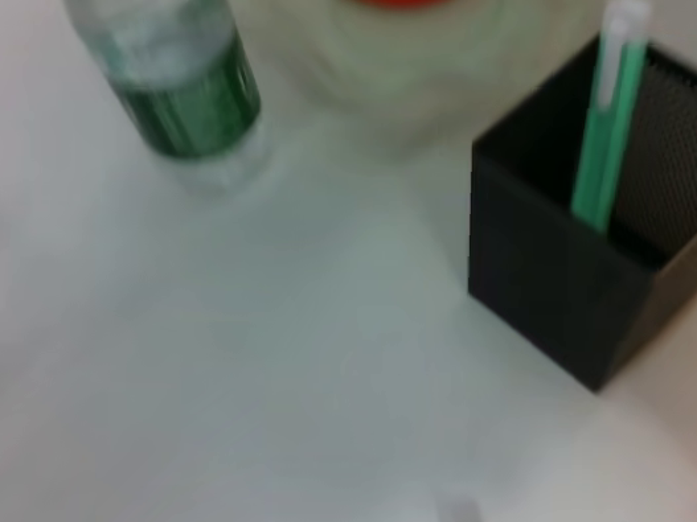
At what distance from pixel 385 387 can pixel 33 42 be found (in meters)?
0.299

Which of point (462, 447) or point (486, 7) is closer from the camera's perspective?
point (462, 447)

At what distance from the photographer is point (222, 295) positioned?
37.0 cm

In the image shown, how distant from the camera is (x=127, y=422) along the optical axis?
345 millimetres

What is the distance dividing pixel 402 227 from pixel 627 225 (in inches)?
3.96

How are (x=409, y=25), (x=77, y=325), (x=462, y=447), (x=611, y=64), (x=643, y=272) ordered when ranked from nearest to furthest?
(x=643, y=272), (x=611, y=64), (x=462, y=447), (x=77, y=325), (x=409, y=25)

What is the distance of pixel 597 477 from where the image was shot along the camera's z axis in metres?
0.308

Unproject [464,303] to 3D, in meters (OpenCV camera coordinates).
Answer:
(0.051, 0.019, 0.352)

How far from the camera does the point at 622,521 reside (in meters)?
0.299

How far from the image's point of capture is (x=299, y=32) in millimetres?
441

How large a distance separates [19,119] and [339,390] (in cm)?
24.2

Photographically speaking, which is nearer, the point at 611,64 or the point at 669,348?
the point at 611,64

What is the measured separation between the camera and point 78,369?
1.184 feet

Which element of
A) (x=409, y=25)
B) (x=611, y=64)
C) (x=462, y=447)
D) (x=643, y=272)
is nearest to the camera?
(x=643, y=272)

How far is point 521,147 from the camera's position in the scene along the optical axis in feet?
0.929

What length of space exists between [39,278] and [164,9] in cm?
15.4

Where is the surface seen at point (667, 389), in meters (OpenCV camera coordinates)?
(0.129, 0.052, 0.322)

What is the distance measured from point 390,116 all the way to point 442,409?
0.520ft

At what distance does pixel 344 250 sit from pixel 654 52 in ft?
0.518

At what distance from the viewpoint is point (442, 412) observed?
1.077 ft

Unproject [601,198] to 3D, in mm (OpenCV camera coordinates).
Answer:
(98, -24, 310)

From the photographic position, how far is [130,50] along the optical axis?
1.040 feet
